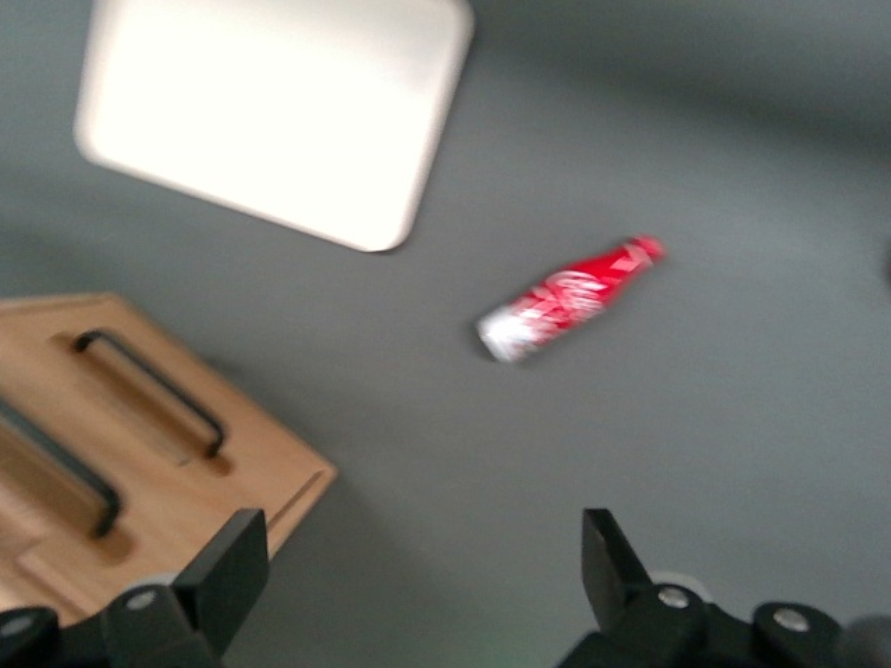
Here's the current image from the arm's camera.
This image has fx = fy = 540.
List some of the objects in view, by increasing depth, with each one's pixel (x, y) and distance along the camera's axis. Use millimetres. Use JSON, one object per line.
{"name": "wooden drawer box", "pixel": [123, 452], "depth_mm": 434}
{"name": "red soda bottle", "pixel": [570, 297], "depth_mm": 532}
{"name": "white rectangular tray", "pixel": [325, 118], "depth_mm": 570}

